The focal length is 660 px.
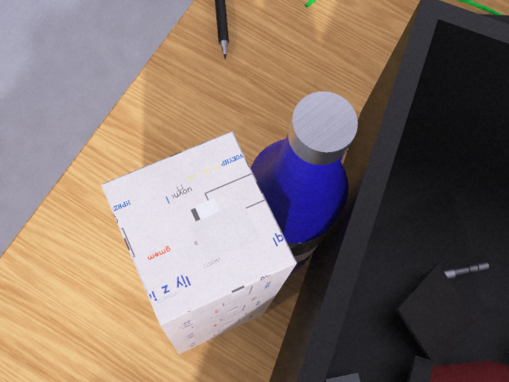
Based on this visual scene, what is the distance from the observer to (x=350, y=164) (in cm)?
47.0

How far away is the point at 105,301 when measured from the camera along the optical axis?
494 mm

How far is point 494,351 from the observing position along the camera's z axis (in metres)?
0.500

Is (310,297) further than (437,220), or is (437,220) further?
(437,220)

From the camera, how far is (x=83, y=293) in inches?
19.49

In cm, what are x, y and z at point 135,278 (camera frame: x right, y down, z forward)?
(-9.1, 6.7, 50.1)

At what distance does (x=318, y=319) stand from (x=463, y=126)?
234 millimetres

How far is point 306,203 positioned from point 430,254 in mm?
205

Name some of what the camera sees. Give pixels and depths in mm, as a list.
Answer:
- bottle [308, 171]: 320 mm

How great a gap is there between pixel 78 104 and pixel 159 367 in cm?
109.3

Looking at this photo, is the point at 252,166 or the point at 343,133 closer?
the point at 343,133

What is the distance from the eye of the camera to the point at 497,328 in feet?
1.658

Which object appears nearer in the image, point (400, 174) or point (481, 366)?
point (481, 366)

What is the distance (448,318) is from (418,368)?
2.10 inches

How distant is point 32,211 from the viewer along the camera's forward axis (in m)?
1.394

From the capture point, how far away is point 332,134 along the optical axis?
11.67 inches

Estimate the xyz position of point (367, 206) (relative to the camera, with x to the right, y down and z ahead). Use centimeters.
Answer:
(6.1, 0.8, 35.2)

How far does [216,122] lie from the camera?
1.786 feet
